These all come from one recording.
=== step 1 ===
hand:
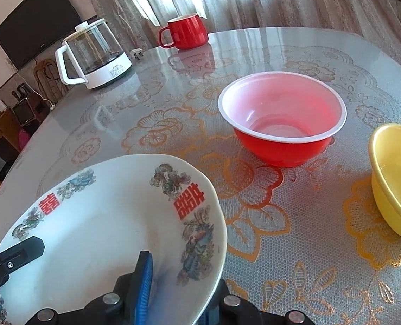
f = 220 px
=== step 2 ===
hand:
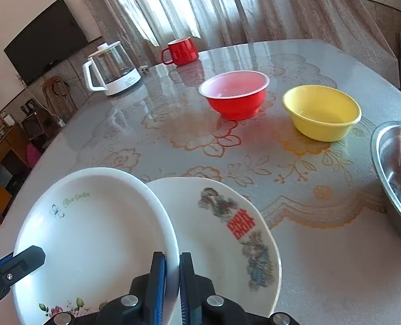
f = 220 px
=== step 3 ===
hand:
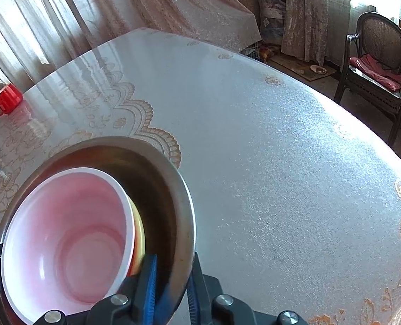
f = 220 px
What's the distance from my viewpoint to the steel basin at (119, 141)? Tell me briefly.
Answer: Roughly 154 millimetres.
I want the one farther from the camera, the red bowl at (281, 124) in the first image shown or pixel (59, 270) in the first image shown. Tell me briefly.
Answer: That would be the red bowl at (281, 124) in the first image shown.
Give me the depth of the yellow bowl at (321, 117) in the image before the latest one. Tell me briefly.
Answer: The depth is 296 millimetres.
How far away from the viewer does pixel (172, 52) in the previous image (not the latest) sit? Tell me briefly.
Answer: Somewhere near 668 millimetres.
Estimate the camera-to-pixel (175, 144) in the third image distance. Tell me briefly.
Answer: Pixel (175, 144) in the third image sits about 227 millimetres away.
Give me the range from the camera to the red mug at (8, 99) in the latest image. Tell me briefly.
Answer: Depth: 478 millimetres.
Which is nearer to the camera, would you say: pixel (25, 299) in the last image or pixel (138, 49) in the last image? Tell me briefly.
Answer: Pixel (25, 299) in the last image is the nearer one.
